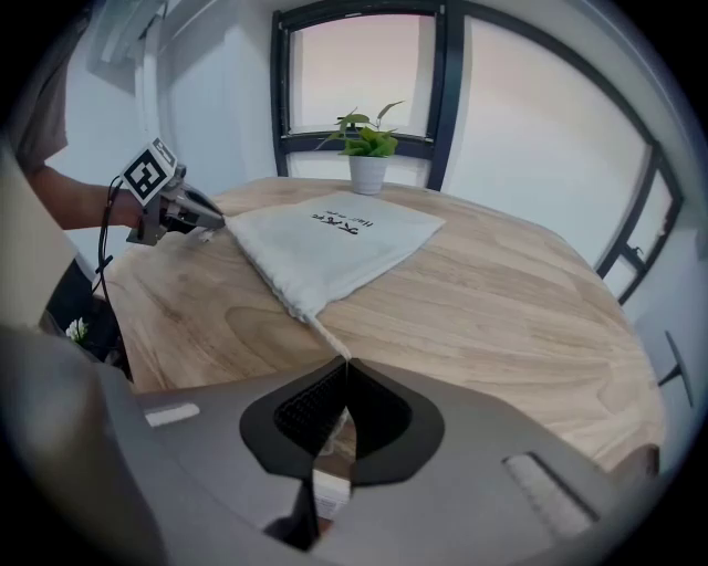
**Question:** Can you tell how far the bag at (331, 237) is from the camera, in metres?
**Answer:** Roughly 0.216 m.

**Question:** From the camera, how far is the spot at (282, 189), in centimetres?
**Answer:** Roughly 47.3 cm.

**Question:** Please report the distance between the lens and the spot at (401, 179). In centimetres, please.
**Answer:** Around 82.5 cm.

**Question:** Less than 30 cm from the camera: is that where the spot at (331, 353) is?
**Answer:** yes

